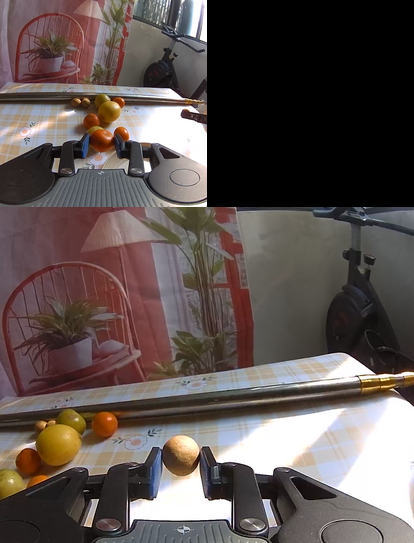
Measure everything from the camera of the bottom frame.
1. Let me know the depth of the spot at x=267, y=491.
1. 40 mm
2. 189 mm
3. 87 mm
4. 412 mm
3
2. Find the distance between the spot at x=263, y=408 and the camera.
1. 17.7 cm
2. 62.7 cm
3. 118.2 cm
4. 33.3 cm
4
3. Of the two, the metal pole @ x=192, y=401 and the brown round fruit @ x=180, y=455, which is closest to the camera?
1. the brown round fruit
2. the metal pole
1
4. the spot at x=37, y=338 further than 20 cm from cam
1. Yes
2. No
1
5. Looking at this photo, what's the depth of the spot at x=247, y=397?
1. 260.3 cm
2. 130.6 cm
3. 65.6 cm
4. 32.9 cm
4
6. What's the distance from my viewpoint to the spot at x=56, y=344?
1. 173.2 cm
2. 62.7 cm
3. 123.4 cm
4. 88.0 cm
2
